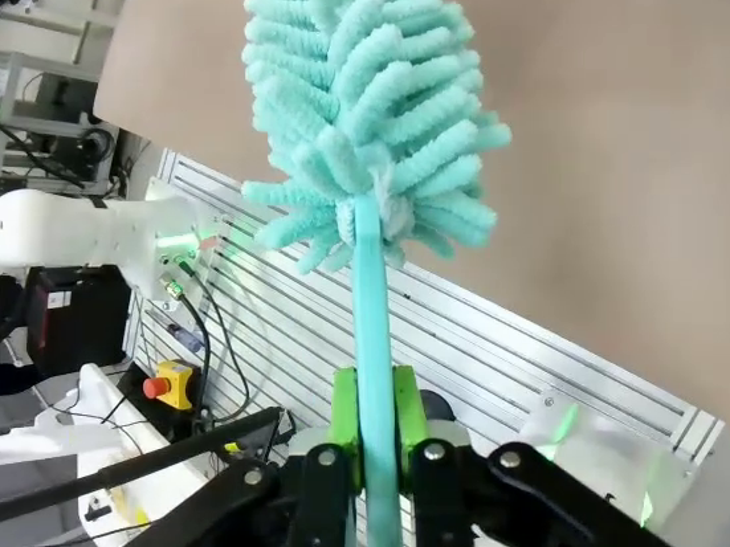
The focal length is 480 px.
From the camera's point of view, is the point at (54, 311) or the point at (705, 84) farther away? point at (54, 311)
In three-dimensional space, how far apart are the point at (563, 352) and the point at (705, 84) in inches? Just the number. 13
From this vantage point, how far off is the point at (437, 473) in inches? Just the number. 4
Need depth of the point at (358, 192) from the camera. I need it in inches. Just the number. 5
